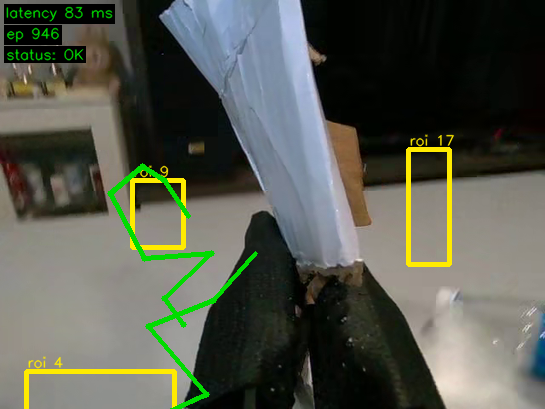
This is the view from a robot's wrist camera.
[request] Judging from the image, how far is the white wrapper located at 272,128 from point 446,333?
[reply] 10.2 inches
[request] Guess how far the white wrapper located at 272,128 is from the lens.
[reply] 2.7 inches
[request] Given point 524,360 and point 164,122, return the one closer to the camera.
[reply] point 524,360
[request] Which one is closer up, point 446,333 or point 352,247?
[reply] point 352,247
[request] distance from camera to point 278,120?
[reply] 2.7 inches
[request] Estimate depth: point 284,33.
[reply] 2.5 inches
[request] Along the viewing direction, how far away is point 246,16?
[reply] 2.9 inches
